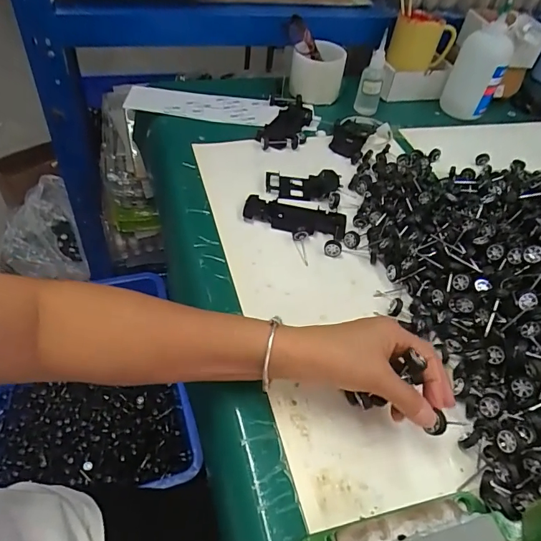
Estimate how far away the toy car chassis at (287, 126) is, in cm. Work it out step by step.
Edge pixels: (264, 150), (309, 108)
Actual size ≈ 9.6 cm
Size in the image = √((309 - 264)² + (150 - 108)²) = 62 px
Focal length ≈ 440 px
Depth = focal length × actual size / size in the image = 440 × 9.6 / 62 = 68.1 cm
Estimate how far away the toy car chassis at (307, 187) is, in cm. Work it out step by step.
Edge pixels: (265, 187), (340, 184)
Actual size ≈ 9.9 cm
Size in the image = √((340 - 265)² + (187 - 184)²) = 75 px
Depth = focal length × actual size / size in the image = 440 × 9.9 / 75 = 58.1 cm
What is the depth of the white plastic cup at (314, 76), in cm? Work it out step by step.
Edge pixels: (317, 40), (317, 105)
Actual size ≈ 10.7 cm
Size in the image = 105 - 40 = 65 px
Depth = focal length × actual size / size in the image = 440 × 10.7 / 65 = 72.4 cm
